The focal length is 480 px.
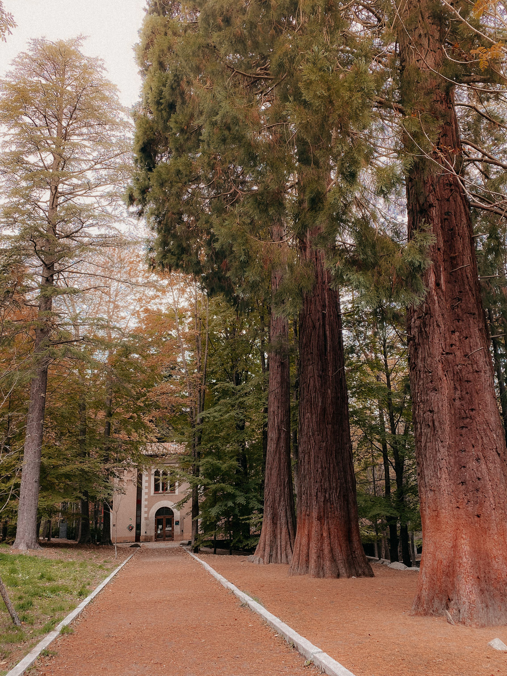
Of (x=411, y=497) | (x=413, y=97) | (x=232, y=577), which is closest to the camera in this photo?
(x=413, y=97)

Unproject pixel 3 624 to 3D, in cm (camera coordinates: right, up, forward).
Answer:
(-253, -290, 485)

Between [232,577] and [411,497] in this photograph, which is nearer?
[232,577]

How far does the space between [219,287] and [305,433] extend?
3868 mm

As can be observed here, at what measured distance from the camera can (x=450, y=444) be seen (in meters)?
5.02

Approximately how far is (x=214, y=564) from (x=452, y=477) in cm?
896

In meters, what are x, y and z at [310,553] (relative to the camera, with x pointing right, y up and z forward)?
(1.02, -3.86, 8.57)

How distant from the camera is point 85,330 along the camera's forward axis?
61.5ft

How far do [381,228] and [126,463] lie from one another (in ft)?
54.3

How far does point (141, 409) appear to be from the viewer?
66.4ft

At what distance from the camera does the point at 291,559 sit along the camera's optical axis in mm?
11156

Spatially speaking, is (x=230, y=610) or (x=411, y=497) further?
(x=411, y=497)

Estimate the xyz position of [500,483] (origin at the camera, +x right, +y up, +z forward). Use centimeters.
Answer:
(247, -146, 480)

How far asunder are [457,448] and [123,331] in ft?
45.9

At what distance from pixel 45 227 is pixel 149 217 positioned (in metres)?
7.56

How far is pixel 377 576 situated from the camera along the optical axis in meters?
8.72

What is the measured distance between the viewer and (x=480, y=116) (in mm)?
7582

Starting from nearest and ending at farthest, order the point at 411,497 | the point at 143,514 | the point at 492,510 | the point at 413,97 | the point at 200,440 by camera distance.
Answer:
the point at 492,510 < the point at 413,97 < the point at 411,497 < the point at 200,440 < the point at 143,514

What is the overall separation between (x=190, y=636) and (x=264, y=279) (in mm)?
4723

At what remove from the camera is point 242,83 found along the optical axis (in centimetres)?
704

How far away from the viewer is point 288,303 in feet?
22.4

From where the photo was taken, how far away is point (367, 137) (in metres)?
5.48

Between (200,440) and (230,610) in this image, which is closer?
(230,610)
